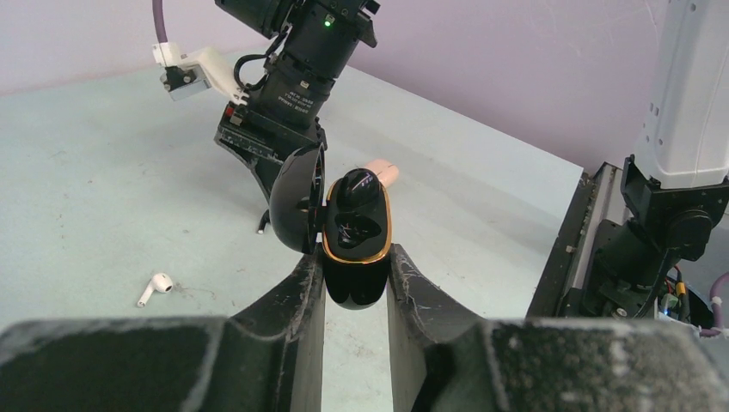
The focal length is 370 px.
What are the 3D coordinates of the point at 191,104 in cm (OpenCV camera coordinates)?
(-27.6, -16.1, 57.7)

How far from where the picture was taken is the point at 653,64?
572 millimetres

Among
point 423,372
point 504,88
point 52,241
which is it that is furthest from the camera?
point 504,88

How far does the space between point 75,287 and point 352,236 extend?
309 mm

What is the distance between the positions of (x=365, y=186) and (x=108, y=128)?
1.653 ft

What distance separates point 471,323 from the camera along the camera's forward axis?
7.4 cm

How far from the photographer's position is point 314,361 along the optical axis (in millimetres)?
87

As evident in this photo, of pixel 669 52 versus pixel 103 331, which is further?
pixel 669 52

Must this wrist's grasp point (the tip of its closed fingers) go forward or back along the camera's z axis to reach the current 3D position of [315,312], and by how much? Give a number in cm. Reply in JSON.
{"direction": "back", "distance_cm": 5.9}

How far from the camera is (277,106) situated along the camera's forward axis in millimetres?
326

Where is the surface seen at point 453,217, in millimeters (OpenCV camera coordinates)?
(110, 14, 473)

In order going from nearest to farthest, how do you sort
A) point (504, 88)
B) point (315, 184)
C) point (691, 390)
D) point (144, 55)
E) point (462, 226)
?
point (691, 390) → point (315, 184) → point (462, 226) → point (144, 55) → point (504, 88)

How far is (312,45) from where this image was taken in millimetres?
302

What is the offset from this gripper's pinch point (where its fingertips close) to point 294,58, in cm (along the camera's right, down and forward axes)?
(-5.9, -14.3, 16.2)

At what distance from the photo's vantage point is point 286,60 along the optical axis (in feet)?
1.026

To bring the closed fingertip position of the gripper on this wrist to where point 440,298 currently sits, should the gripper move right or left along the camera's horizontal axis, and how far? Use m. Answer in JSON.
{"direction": "right", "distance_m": 0.021}

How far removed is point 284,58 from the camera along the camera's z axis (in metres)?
0.314

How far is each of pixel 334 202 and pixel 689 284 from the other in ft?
1.714

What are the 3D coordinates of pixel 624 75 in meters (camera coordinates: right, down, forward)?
(0.422, -0.215, 0.599)

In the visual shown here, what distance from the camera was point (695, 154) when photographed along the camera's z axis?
310mm

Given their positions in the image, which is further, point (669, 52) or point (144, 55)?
point (144, 55)

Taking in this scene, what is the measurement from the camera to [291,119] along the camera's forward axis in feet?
1.095

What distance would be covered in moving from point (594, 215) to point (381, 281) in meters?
0.531

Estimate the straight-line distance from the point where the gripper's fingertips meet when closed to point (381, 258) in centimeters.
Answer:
3.7

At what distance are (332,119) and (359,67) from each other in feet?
1.016

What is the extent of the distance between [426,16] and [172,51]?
562 millimetres

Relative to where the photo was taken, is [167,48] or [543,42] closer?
[167,48]
